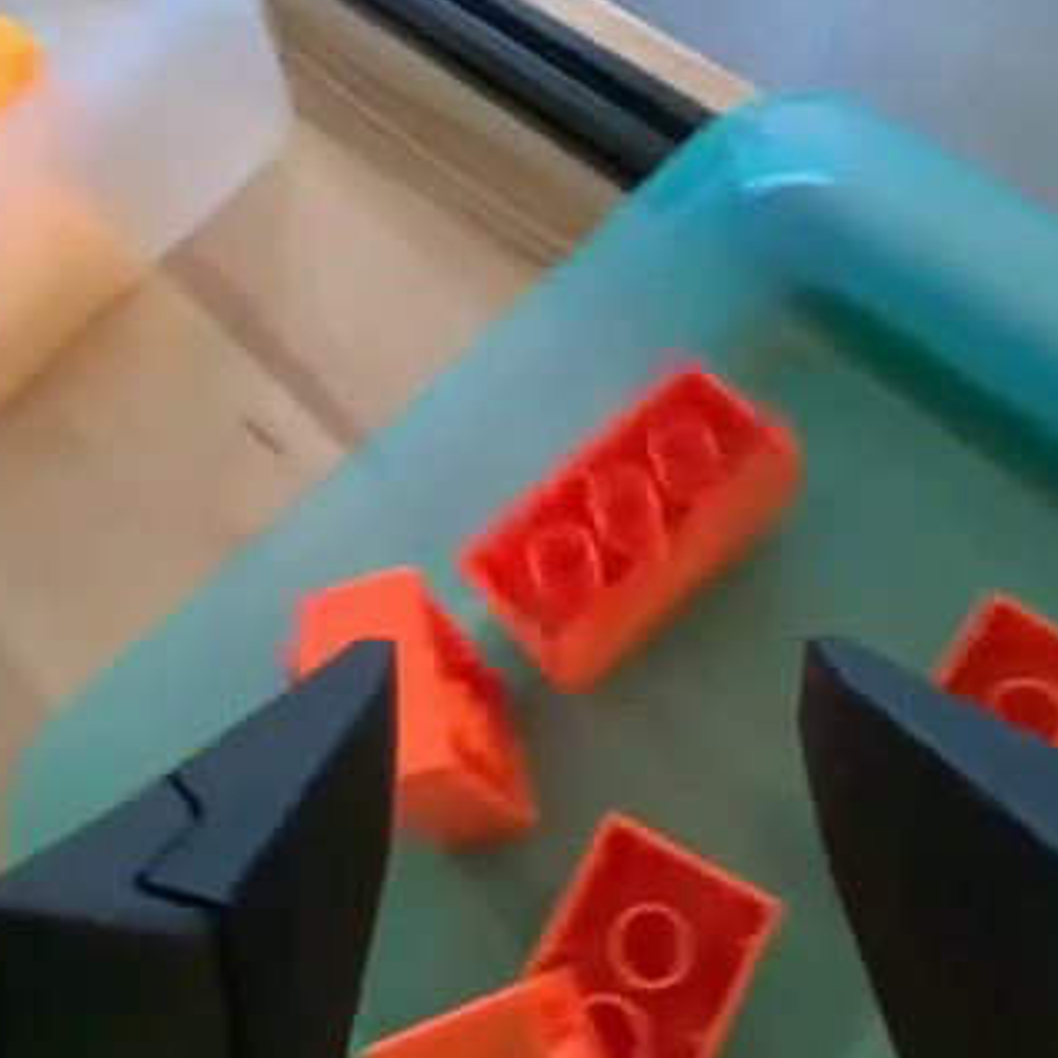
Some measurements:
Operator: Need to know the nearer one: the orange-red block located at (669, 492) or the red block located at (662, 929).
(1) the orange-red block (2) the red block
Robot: (2) the red block
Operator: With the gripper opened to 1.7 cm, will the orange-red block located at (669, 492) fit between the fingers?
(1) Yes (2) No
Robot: (2) No
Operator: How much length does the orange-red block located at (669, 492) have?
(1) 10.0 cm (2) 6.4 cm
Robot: (2) 6.4 cm
